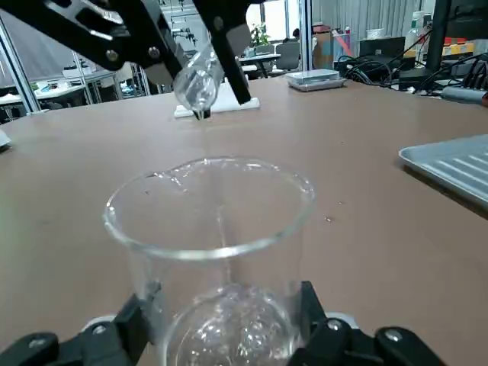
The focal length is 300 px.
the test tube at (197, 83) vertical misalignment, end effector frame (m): up 0.115
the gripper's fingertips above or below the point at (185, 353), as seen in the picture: above
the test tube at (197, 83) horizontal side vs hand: left
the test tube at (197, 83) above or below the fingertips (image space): above
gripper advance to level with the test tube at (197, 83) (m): 0.050
